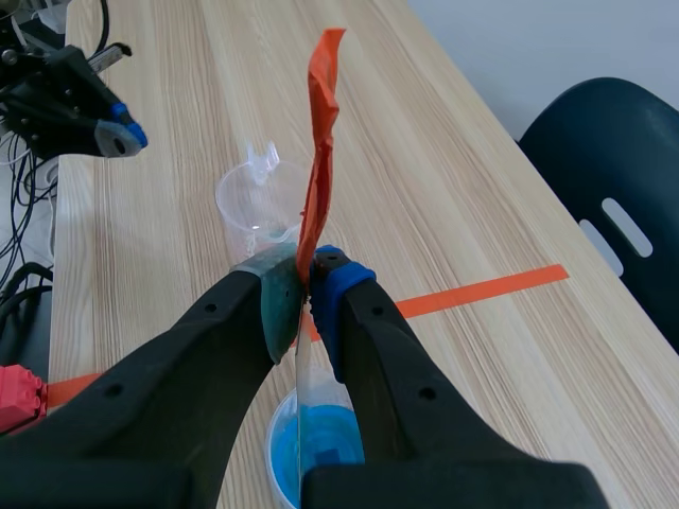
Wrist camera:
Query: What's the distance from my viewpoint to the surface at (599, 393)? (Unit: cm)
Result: Its depth is about 40.5 cm.
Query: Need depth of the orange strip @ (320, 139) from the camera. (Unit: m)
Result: 0.089 m, roughly.
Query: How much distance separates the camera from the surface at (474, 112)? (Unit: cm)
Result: 62.9 cm from the camera.
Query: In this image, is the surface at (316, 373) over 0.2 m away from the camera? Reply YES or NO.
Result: YES
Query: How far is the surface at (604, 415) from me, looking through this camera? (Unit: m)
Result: Roughly 0.394 m.
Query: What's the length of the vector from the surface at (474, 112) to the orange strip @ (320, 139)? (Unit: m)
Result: approx 0.606 m
